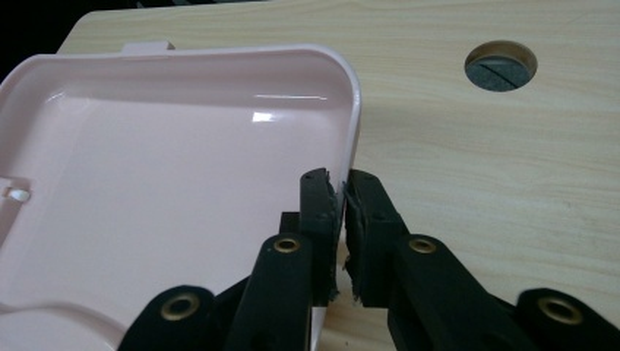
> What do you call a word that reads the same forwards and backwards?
A palindrome
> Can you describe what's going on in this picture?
A black two-fingered gripper is closed around the edge of a shallow, pale pink plastic tray or lid. It rests on a light tabletop with a wood-grain pattern, which has a round hole toward the upper right.
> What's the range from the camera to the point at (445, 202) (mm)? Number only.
218
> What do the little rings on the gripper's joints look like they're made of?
Brass-coloured metal
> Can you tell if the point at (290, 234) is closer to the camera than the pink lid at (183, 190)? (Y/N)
Y
